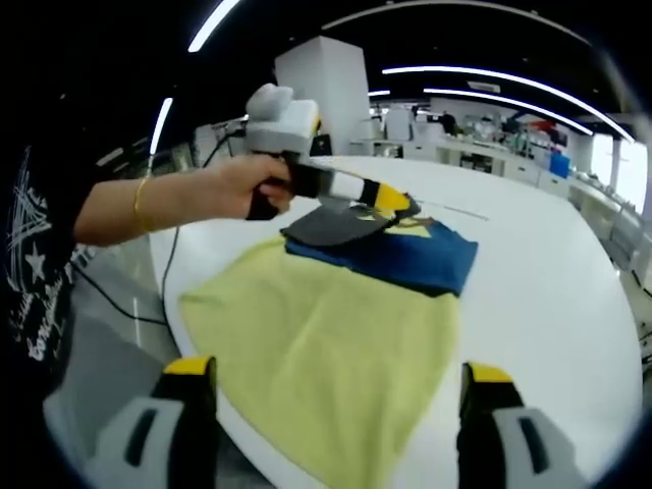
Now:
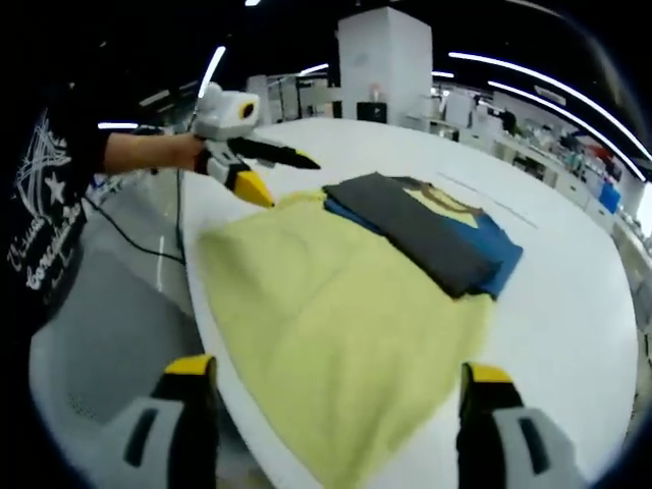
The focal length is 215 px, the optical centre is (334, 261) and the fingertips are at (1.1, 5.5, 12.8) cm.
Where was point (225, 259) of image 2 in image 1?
[207, 313]
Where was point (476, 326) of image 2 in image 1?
[445, 324]
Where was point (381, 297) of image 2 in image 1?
[355, 319]
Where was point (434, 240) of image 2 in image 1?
[391, 258]
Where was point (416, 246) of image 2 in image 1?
[377, 266]
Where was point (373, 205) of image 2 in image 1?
[332, 237]
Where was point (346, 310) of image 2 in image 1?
[327, 337]
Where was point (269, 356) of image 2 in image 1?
[265, 392]
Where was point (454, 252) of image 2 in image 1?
[412, 263]
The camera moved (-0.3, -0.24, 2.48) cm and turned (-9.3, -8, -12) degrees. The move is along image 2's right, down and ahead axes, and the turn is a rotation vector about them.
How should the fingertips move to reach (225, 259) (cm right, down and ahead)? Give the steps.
In image 1: (207, 313)
Lens distortion: too large to triangulate
Estimated depth ≈ 27.3 cm
Right of the camera ≈ -15.3 cm
Down from the camera ≈ -0.3 cm
From the fingertips = (right, down, depth) - fingertips = (-15.3, -0.3, 27.3) - (1.1, 5.5, 12.8) = (-16.4, -5.8, 14.5) cm
Between the fingers? no
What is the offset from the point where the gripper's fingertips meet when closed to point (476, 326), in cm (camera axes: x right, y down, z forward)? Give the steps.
In image 1: (445, 324)
Lens distortion: too large to triangulate
Estimated depth ≈ 17.0 cm
Right of the camera ≈ 13.8 cm
Down from the camera ≈ 6.4 cm
From the fingertips = (right, down, depth) - fingertips = (13.8, 6.4, 17.0) - (1.1, 5.5, 12.8) = (12.7, 0.9, 4.2) cm
Between the fingers? no
